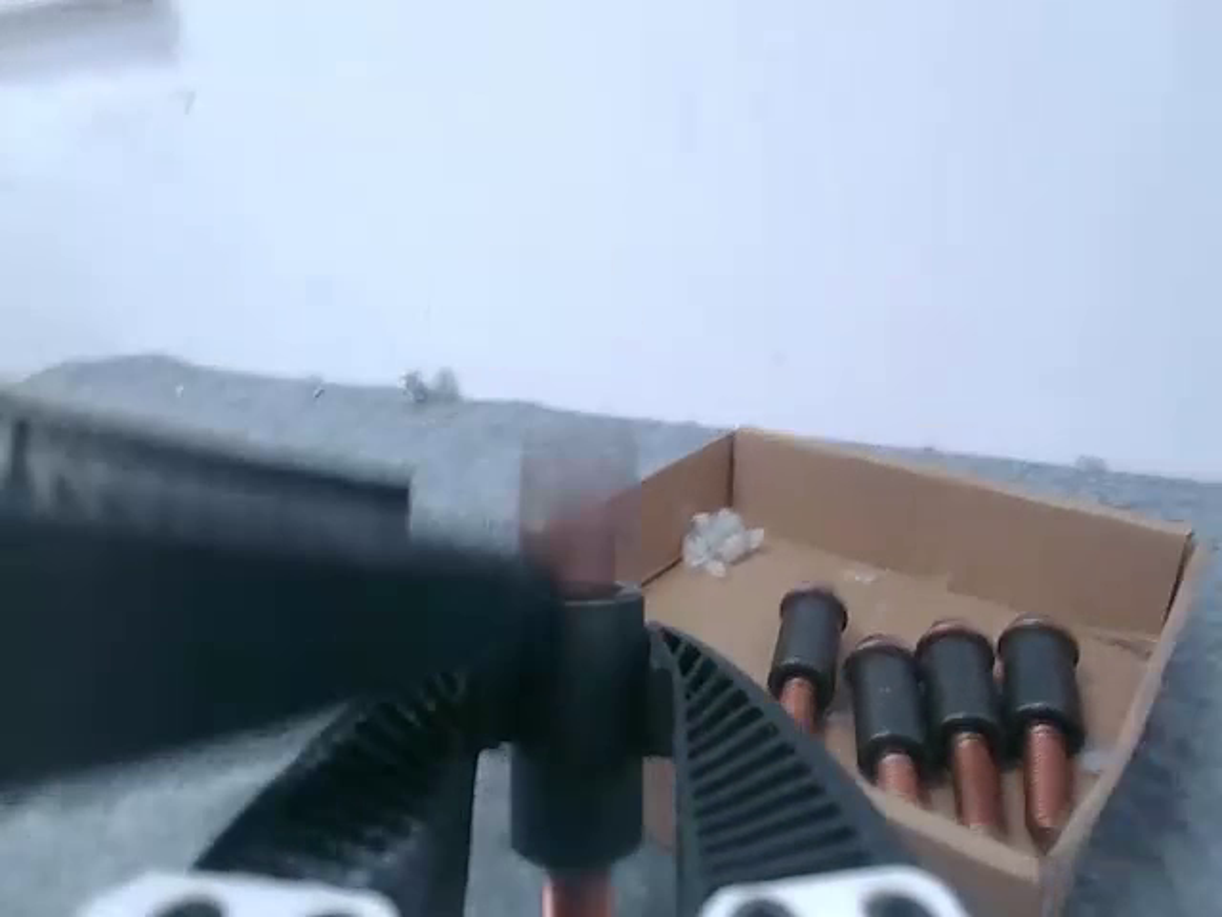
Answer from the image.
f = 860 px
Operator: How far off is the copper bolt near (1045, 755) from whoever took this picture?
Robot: About 19.7 cm
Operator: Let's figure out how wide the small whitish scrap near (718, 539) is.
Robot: About 2.1 cm
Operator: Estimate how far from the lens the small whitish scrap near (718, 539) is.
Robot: About 29.8 cm
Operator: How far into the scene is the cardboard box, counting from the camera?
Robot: About 28.1 cm
